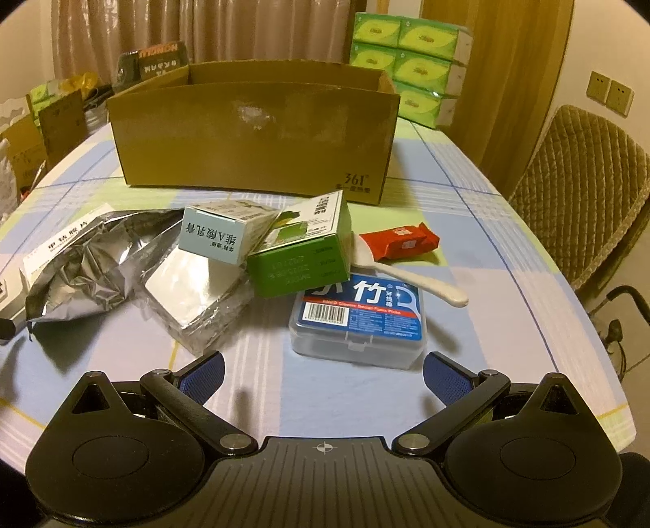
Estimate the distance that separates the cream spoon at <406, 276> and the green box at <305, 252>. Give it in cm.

7.5

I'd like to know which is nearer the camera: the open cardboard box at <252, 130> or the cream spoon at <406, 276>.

cream spoon

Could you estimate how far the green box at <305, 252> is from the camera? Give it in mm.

165

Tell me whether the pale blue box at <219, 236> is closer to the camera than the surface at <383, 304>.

Yep

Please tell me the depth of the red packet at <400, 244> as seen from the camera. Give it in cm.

25.0

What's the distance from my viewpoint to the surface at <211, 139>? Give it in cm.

27.8

